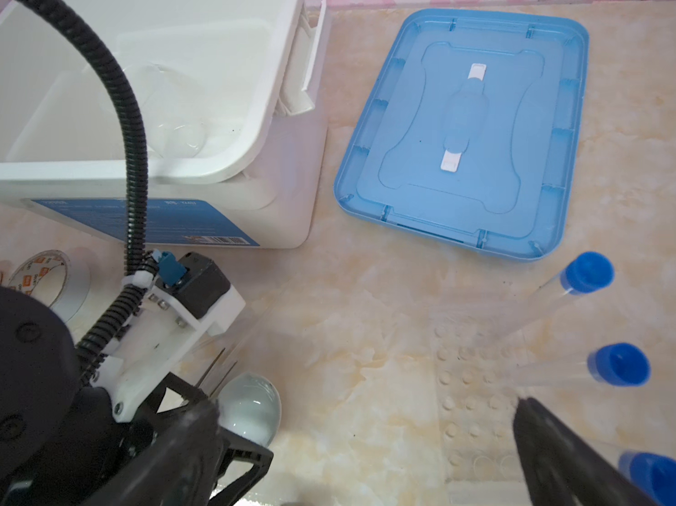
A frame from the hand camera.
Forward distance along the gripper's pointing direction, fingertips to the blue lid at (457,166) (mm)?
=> Around 287 mm to go.
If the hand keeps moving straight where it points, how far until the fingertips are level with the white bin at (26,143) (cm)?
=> Around 26.7 cm to go.
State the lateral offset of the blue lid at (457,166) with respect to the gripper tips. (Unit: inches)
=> It's 4.3 in right.
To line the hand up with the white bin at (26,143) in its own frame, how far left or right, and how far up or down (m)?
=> You'd move 0.346 m left and 0.031 m up.
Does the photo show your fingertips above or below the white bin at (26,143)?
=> The fingertips appear below the white bin at (26,143) in the photo.
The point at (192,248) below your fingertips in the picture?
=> No.
